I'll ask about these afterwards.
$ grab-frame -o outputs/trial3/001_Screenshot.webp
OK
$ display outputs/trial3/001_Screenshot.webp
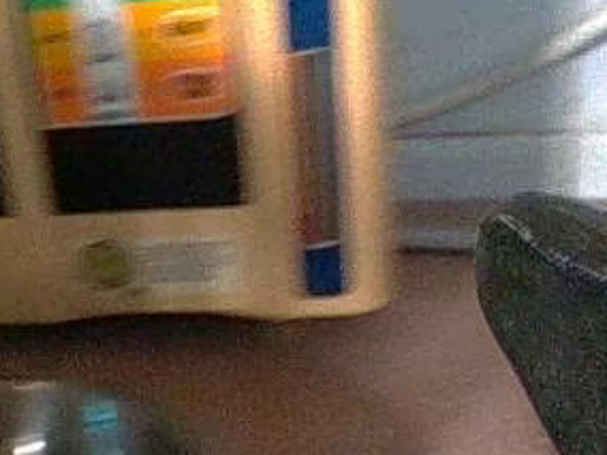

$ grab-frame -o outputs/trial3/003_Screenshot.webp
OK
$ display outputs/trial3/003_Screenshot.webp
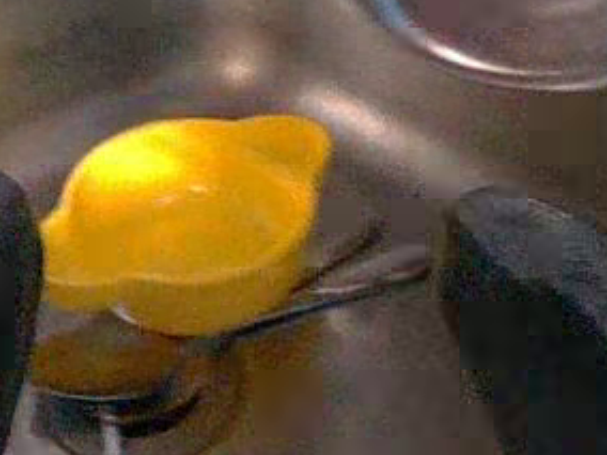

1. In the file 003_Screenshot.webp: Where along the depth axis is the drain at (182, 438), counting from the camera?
around 13.5 in
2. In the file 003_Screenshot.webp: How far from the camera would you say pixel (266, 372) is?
around 14.6 in
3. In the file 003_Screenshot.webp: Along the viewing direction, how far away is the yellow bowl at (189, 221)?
around 14.7 in
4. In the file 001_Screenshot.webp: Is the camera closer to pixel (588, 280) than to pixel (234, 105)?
yep
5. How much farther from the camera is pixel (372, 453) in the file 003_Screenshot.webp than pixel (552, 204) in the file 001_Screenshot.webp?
9.7 in
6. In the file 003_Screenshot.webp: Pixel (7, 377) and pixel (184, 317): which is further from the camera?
pixel (184, 317)
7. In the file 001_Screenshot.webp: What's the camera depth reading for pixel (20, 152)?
around 11.5 in
